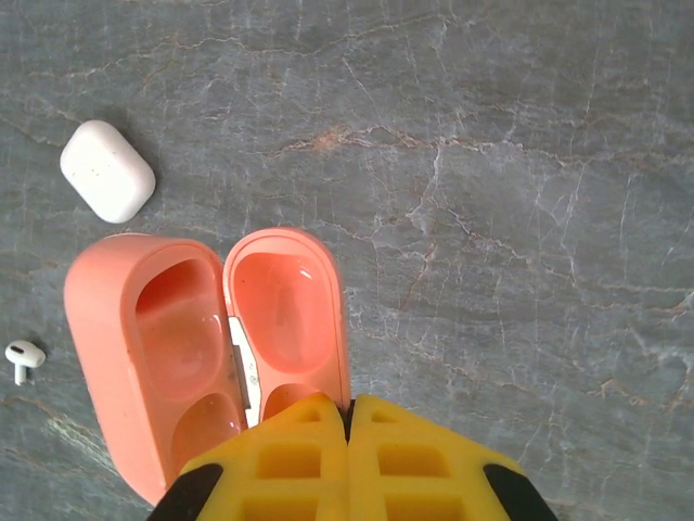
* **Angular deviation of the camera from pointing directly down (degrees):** 15 deg
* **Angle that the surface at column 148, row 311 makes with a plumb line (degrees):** 23 deg
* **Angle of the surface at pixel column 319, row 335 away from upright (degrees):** 72 deg
